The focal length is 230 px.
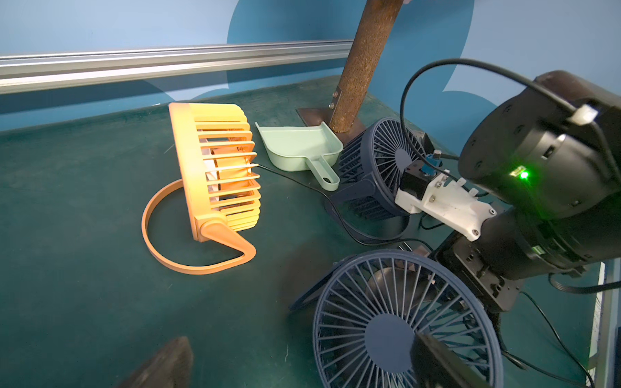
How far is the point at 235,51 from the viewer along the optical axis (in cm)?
41.8

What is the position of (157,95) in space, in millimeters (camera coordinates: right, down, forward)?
(-263, -159, 390)

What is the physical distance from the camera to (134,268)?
226 mm

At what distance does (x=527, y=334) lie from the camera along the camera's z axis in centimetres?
30.2

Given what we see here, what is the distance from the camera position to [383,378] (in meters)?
0.157

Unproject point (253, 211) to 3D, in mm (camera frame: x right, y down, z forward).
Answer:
(-56, 16, 222)

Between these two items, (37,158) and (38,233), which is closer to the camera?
(38,233)

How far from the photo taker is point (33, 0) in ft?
0.875

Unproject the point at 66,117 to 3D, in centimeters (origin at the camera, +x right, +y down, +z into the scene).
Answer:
(-35.3, -10.4, 32.2)

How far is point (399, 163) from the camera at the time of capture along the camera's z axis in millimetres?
309

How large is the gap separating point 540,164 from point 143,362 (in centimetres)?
32.3

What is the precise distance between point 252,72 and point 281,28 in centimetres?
10.5

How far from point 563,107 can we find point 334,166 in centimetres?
26.6

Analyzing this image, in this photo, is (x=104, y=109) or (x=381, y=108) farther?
(x=381, y=108)

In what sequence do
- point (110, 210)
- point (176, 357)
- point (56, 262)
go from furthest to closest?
1. point (110, 210)
2. point (56, 262)
3. point (176, 357)

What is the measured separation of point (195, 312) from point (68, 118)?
0.335 meters

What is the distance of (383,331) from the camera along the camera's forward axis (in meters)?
0.165

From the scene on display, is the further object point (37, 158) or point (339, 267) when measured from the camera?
point (37, 158)

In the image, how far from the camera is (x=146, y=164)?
300 millimetres

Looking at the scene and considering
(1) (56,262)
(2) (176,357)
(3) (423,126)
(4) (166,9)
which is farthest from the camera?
(3) (423,126)

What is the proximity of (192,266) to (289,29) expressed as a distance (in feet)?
1.564

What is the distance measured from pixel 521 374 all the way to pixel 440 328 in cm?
22.1

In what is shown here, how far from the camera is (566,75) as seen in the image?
0.515ft
